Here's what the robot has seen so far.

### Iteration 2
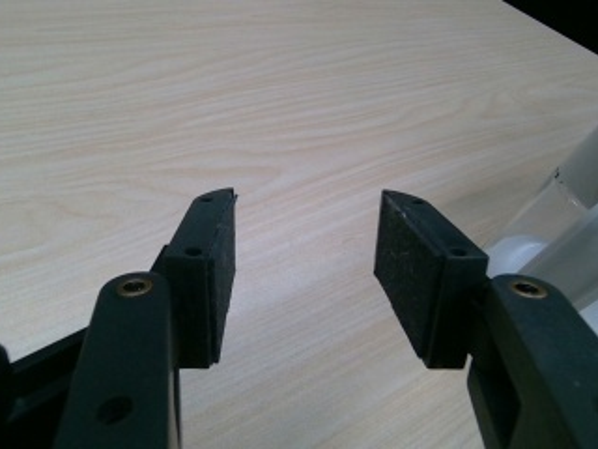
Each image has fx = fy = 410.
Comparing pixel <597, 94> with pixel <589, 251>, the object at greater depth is pixel <597, 94>.
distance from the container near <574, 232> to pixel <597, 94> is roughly 40.4 centimeters
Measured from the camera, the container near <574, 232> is 13.5 centimeters away.

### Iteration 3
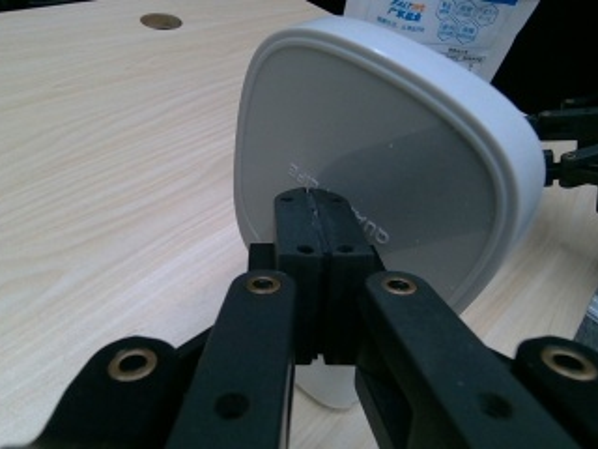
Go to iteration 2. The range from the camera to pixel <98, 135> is 21.7 centimeters.
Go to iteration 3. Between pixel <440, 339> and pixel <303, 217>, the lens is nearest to pixel <440, 339>.
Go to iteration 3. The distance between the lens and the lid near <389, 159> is 9.8 centimeters.
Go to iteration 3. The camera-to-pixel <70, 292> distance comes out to 21.8 centimeters.
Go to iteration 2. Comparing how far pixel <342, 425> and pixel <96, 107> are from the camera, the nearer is pixel <342, 425>.
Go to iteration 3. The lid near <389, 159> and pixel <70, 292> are 19.9 centimeters apart.
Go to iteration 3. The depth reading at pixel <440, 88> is 8.4 centimeters.
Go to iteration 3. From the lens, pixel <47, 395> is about 18.2 centimeters away.
